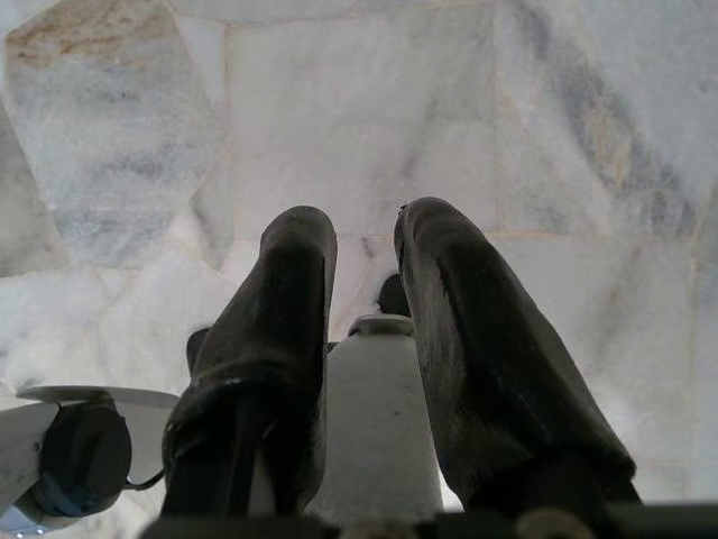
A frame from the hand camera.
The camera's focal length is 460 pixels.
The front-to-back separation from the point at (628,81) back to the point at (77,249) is 4.6 inches.
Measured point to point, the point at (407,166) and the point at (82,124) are 20.4 inches apart.
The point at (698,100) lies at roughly 23.4 inches from the camera.
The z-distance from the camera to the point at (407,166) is 25.3 inches.
